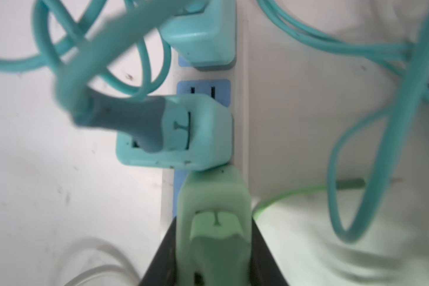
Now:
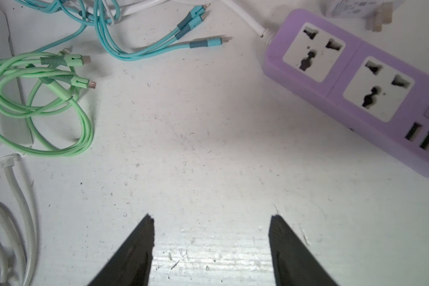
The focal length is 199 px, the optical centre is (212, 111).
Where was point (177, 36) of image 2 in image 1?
out of view
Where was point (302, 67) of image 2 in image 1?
out of view
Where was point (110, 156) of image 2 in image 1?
out of view
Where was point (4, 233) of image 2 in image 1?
out of view
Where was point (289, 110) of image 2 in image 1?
out of view
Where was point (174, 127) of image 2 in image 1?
out of view
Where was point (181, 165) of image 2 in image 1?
out of view
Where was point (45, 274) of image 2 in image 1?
out of view
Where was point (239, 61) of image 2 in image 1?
out of view
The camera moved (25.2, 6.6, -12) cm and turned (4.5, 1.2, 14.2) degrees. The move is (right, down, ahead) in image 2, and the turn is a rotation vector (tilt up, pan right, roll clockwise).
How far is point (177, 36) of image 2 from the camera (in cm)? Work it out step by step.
Same point in image 1: out of view, so can't triangulate
Estimated depth ≈ 20.3 cm
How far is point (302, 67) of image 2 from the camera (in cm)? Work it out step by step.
Same point in image 1: out of view, so can't triangulate
Estimated depth ≈ 15.2 cm
